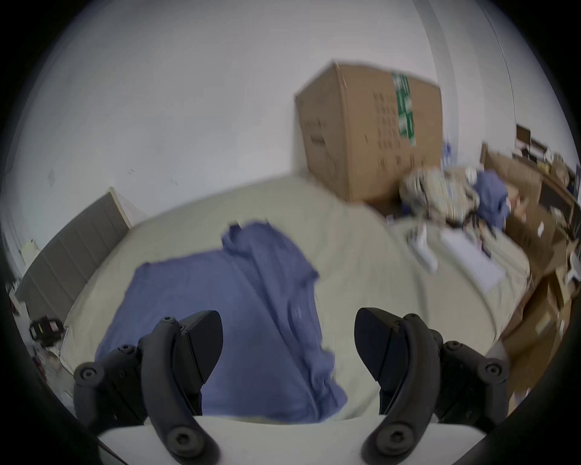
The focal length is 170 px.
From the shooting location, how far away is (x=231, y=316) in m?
0.324

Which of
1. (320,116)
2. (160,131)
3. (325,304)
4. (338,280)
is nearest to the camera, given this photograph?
(325,304)

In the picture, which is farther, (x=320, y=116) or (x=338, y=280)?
(x=320, y=116)

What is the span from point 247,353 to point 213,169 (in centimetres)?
107.6

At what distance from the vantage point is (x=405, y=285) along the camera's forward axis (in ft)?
0.998

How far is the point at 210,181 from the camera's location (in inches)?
41.21

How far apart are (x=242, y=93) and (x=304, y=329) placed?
1.178 metres

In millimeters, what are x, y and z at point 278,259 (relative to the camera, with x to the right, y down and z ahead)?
(-29, 64, 419)

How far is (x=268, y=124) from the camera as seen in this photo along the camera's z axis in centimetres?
93.1

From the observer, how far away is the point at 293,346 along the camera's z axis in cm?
25.8

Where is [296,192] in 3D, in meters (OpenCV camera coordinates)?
(0.029, -0.192, 0.804)

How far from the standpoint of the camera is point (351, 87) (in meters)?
0.387

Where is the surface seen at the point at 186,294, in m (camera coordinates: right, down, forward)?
(-0.278, 0.164, 0.387)

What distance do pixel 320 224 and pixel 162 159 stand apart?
111.8cm

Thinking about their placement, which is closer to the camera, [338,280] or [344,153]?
[338,280]

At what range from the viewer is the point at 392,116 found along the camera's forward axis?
447 millimetres

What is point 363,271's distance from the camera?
364mm

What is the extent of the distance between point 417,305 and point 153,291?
2.278ft

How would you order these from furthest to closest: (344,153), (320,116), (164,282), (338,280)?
(320,116) → (344,153) → (164,282) → (338,280)

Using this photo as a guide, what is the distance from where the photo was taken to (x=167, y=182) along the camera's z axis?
974 millimetres

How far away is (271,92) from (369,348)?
3.903 ft

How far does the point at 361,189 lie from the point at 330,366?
1.880ft

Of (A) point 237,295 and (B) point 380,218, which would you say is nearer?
(A) point 237,295
